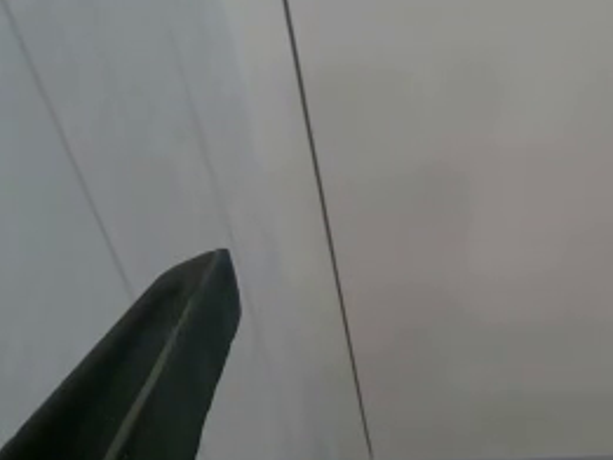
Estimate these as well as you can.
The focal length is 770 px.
- the surface at (513, 231) depth value: 53.0cm.
- the surface at (433, 390) depth from viewpoint: 65.7cm.
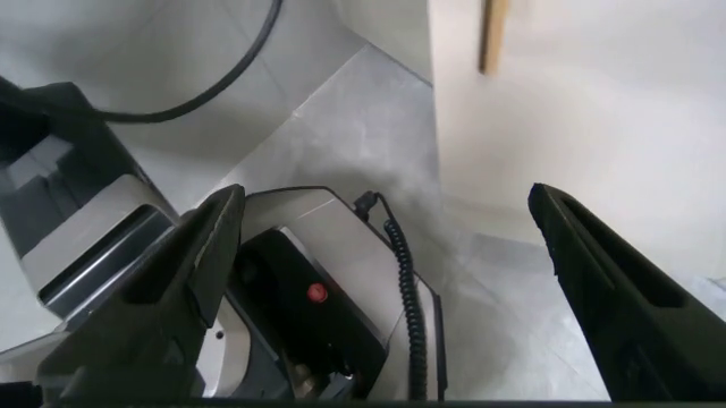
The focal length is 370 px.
- the surface at (237, 132) depth value: 88.8cm.
- the surface at (549, 304) depth from viewpoint: 66.7cm.
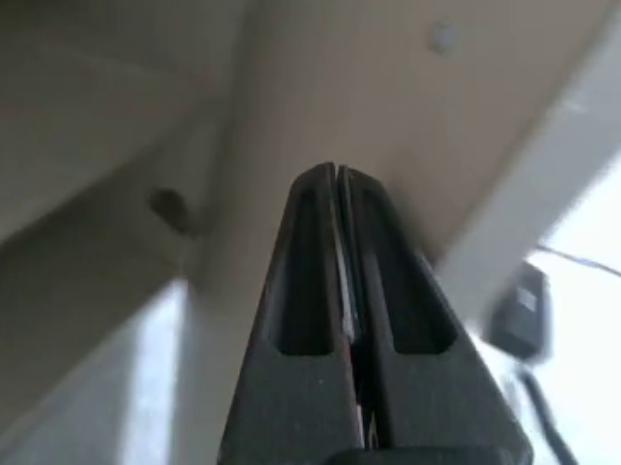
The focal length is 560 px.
- the surface at (375, 211) depth value: 11.2cm.
- the surface at (428, 347) depth from viewpoint: 8.8cm.
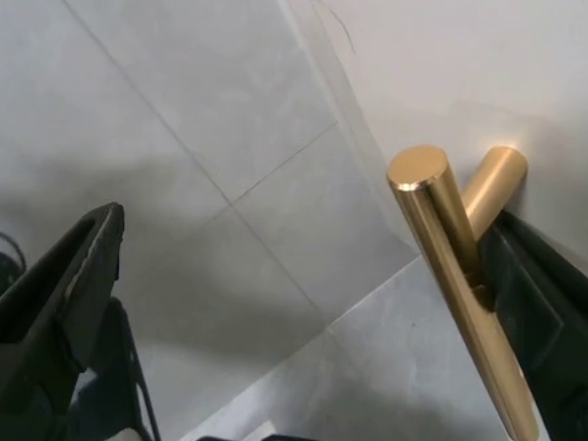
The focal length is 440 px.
- the surface at (186, 159) depth value: 55.7cm.
- the surface at (207, 34) depth from viewpoint: 47.8cm.
